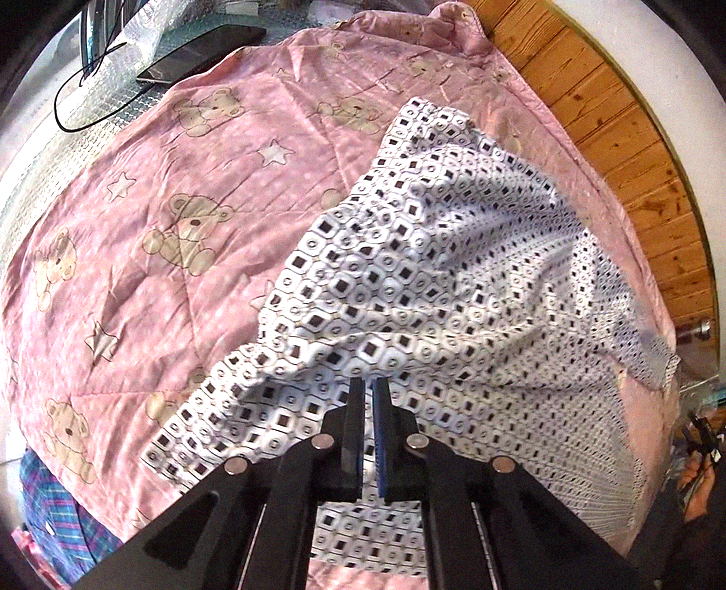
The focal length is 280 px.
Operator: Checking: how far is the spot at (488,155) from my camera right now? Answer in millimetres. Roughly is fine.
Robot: 204 millimeters.
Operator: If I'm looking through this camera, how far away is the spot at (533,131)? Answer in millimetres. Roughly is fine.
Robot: 324 millimeters.
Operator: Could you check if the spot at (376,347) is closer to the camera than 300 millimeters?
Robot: Yes.
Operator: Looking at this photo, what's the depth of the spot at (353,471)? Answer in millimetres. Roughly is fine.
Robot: 70 millimeters.
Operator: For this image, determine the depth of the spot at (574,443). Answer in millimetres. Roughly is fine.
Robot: 223 millimeters.
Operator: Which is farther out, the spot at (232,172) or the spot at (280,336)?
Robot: The spot at (232,172).
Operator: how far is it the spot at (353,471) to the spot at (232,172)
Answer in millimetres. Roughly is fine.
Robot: 197 millimeters.
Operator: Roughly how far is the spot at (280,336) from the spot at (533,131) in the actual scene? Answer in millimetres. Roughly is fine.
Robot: 481 millimeters.
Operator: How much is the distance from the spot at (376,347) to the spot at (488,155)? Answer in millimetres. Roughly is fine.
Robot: 198 millimeters.
